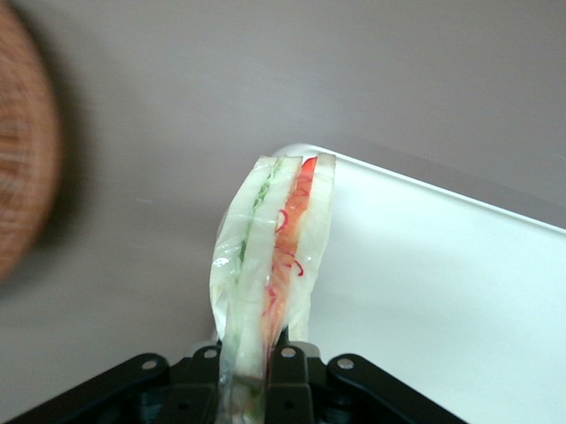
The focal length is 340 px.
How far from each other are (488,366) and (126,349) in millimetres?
341

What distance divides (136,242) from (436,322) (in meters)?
0.282

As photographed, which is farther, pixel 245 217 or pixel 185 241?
pixel 185 241

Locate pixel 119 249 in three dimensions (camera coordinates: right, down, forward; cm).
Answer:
(-15.0, 3.0, 31.0)

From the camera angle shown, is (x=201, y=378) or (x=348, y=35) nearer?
(x=201, y=378)

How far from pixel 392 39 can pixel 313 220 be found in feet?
0.693

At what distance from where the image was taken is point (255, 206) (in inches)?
5.87

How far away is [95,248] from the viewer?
310 mm

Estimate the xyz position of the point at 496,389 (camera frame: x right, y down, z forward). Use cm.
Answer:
(19.8, 16.2, 32.0)

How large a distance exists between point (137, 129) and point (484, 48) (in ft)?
0.974

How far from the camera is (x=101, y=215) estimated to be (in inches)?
12.01

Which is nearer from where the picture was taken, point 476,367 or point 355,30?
point 355,30

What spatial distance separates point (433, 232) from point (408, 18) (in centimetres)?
18.0

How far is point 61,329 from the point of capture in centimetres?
32.3

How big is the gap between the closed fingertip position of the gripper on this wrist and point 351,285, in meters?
0.162

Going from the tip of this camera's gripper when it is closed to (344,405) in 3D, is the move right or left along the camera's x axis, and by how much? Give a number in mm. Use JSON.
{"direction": "right", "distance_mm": 30}

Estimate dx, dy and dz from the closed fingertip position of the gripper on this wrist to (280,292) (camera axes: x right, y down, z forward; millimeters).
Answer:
(10, -23, -33)

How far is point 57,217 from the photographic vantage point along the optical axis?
0.305 meters

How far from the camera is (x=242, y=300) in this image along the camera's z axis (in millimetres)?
126

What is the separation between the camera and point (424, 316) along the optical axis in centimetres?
31.2

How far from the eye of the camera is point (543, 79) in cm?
28.1

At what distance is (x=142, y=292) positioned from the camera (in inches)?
12.45

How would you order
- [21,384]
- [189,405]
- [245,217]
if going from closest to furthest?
[189,405]
[245,217]
[21,384]

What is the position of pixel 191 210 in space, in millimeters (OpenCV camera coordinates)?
(-83, -5, 304)

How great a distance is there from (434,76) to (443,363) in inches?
10.13

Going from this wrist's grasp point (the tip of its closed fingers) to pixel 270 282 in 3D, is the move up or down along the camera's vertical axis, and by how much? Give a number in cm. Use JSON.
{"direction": "up", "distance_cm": 2.8}

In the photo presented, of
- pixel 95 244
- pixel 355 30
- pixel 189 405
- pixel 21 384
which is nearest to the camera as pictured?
pixel 189 405
